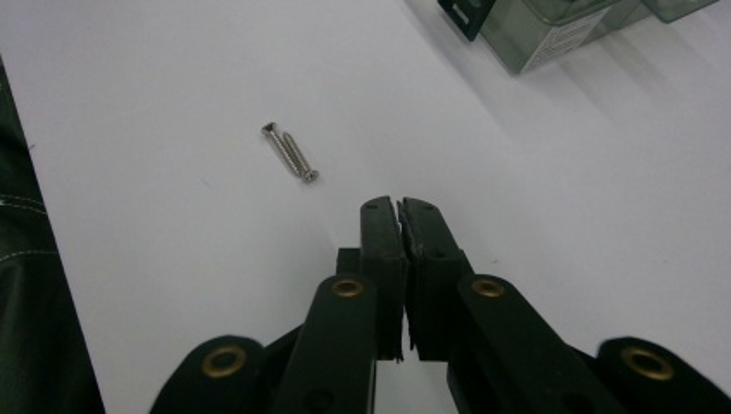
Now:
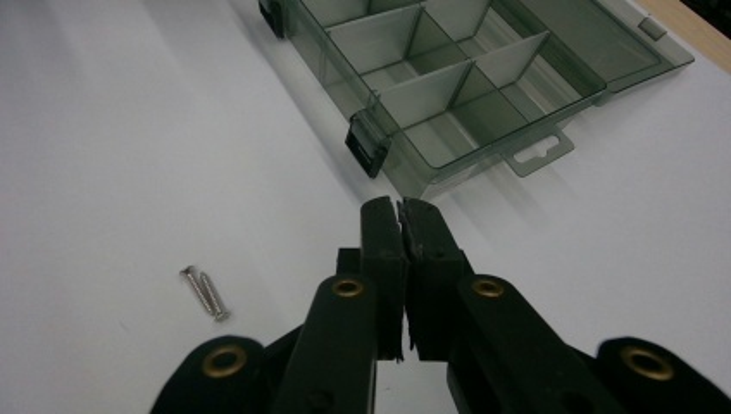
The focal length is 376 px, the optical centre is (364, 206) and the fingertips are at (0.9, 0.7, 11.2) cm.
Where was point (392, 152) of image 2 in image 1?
[500, 0]
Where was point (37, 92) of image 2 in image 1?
out of view
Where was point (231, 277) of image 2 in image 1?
[317, 138]
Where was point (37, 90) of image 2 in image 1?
out of view
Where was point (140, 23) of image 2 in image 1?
out of view
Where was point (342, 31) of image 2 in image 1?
out of view
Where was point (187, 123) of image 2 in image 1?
out of view
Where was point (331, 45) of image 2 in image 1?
out of view
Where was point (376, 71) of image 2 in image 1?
out of view
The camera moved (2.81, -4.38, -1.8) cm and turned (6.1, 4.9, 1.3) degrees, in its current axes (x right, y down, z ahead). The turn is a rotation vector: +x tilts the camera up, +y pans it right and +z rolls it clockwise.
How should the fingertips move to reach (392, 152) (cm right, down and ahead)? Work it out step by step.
In image 1: (500, 0)
Lens distortion: small
Corrected for the turn = (500, 0) rotated by (-6.1, -4.9, -1.3) degrees = (455, 51)
Shift in y = 51 - 152 = -101 px
Pixels from centre = 51 - 206 = -155 px
Depth = (focal length * move down - pixels from centre * move ahead) / shift = (376 * (-4.38) - (-155) * (-1.8)) / (-101) = (-1646.88 - 279) / (-101) = -1925.88 / (-101) = 19.1 cm
Right of the camera = (x - centre x) * depth / focal length = (392 - 364) * 19.1 / 376 = 1.4 cm
Down from the camera = (y - centre y) * depth / focal length = (152 - 206) * 19.1 / 376 = -2.7 cm
Offset = (right, down, depth) - fingertips = (1.4, -2.7, 19.1) - (0.9, 0.7, 11.2) = (0.5, -3.4, 7.9) cm
Between the fingers? no
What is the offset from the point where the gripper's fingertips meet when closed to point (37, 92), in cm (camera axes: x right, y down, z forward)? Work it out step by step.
In image 1: out of view, so can't triangulate
Depth ≈ 20.3 cm
Right of the camera ≈ -17.9 cm
Down from the camera ≈ -6.2 cm
Offset = (right, down, depth) - fingertips = (-17.9, -6.2, 20.3) - (0.9, 0.7, 11.2) = (-18.8, -6.9, 9.1) cm
Between the fingers? no
